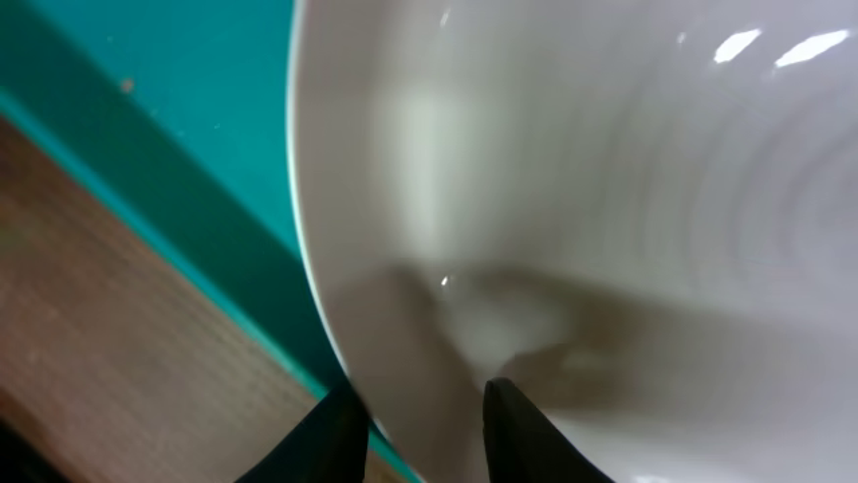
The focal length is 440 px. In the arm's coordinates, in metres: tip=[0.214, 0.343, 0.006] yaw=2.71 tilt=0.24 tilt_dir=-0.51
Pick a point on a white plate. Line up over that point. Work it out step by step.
White plate: pixel (577, 160)
Going straight down, the gripper lands at: (424, 399)
Offset right in the image ≈ 0.026 m
Offset up in the image ≈ 0.052 m
Image right, in the arm's axes = (cos(yaw), sin(yaw)) = (cos(2.71), sin(2.71)) = (-0.908, 0.418)
Image up, in the arm's axes = (-sin(yaw), cos(yaw)) = (-0.418, -0.908)
Move = offset right × image right + offset up × image up = 0.026 × (-0.908, 0.418) + 0.052 × (-0.418, -0.908) = (-0.045, -0.036) m
New position = tip + move = (0.214, 0.343) + (-0.045, -0.036) = (0.169, 0.307) m
Length of the move = √((-0.045)² + (-0.036)²) = 0.058 m
Lined up before the move (within 0.02 m)? 0.058 ≥ 0.02, so no
